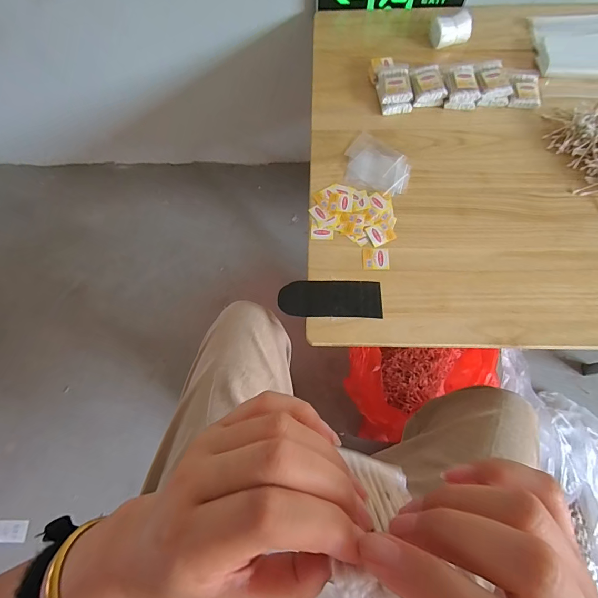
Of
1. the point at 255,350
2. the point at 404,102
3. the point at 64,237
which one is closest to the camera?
the point at 255,350

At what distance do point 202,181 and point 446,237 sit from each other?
95.7 cm

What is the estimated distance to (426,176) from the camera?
2.122 feet

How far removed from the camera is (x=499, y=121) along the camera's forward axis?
2.200 ft

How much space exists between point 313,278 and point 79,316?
92.6 cm

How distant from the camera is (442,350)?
0.973 metres

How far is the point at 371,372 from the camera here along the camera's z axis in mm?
774

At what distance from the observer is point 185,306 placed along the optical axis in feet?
3.776

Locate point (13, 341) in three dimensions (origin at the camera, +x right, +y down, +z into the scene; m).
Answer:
(-0.896, 0.134, 1.114)

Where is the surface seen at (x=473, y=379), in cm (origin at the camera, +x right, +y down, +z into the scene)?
(37.8, 17.5, 75.5)

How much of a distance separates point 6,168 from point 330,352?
1273mm

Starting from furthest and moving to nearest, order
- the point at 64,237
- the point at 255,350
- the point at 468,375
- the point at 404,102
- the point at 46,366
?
the point at 64,237 > the point at 46,366 > the point at 468,375 > the point at 404,102 > the point at 255,350

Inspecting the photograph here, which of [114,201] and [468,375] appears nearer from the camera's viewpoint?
[468,375]

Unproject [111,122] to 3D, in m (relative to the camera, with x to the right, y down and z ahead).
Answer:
(-0.638, -0.601, 1.203)

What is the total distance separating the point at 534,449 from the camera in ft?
1.630

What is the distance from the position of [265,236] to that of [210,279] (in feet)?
0.763

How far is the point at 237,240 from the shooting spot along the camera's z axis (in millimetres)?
1200

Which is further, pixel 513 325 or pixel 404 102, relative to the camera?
pixel 404 102

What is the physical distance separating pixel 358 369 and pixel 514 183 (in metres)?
0.466

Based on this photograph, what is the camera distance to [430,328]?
55.1cm

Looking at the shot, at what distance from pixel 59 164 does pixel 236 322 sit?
3.730 feet

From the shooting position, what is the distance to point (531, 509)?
128 mm

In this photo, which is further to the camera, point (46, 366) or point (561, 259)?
point (46, 366)
